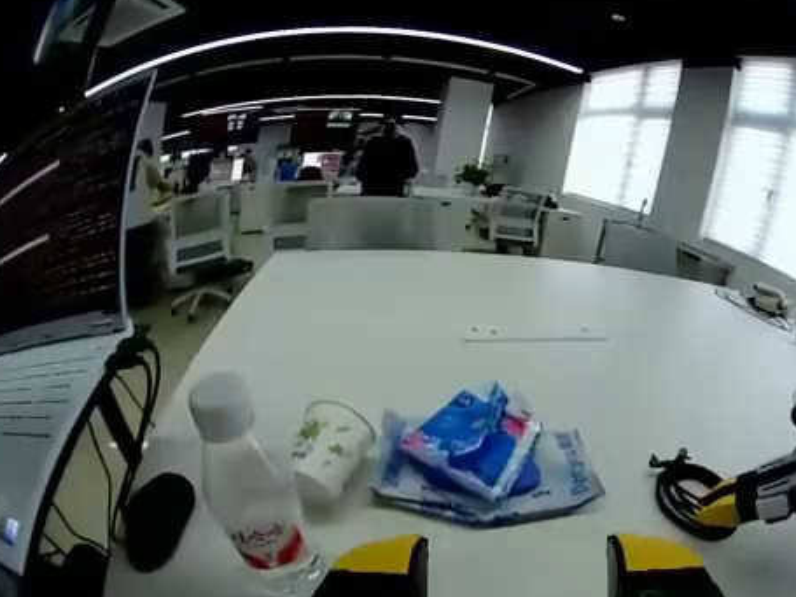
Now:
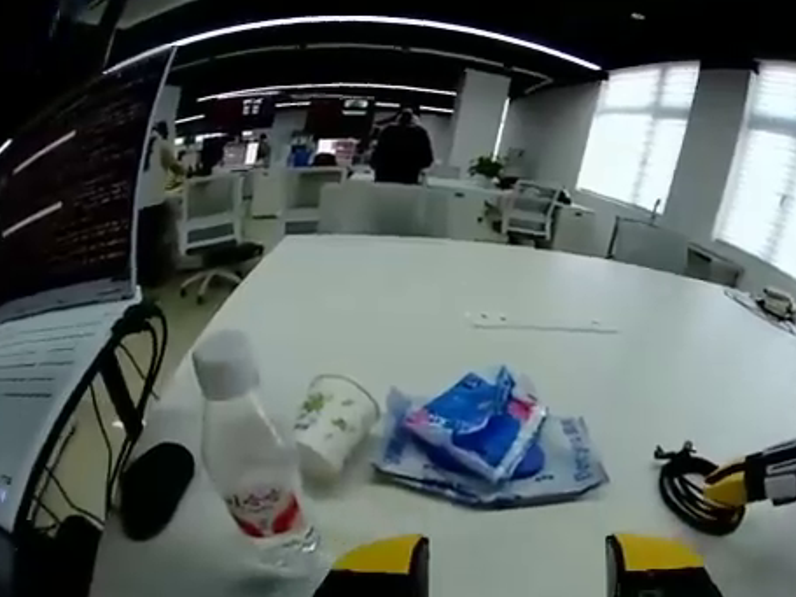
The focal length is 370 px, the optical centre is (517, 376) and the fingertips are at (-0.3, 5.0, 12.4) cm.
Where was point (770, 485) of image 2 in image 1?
[761, 507]
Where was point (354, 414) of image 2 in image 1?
[350, 439]
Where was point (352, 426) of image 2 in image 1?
[349, 451]
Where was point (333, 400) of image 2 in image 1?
[328, 426]
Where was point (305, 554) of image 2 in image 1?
[310, 581]
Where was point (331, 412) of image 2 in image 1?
[327, 438]
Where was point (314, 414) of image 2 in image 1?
[310, 441]
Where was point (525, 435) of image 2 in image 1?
[521, 451]
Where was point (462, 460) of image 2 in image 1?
[459, 481]
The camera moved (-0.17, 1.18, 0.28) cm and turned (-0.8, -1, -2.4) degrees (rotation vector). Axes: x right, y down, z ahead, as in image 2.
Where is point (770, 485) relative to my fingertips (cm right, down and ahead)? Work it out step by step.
Match in image 1: (761, 507)
Lens distortion: too large to triangulate
Depth by eye ~ 25.4 cm
Right of the camera ~ 21.8 cm
Down from the camera ~ 9.4 cm
Offset = (right, down, depth) - fingertips = (21.8, 9.4, 25.4) - (-0.3, 5.0, 12.4) = (22.1, 4.4, 13.0) cm
If I closed now, would that point be between the fingertips? no
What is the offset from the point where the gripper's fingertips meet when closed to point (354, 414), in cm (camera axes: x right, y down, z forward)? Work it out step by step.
Match in image 1: (350, 439)
Lens distortion: too large to triangulate
Depth by eye ~ 28.8 cm
Right of the camera ~ -13.7 cm
Down from the camera ~ 3.1 cm
Offset = (right, down, depth) - fingertips = (-13.7, 3.1, 28.8) - (-0.3, 5.0, 12.4) = (-13.4, -1.9, 16.4) cm
If I closed now, would that point be between the fingertips? no
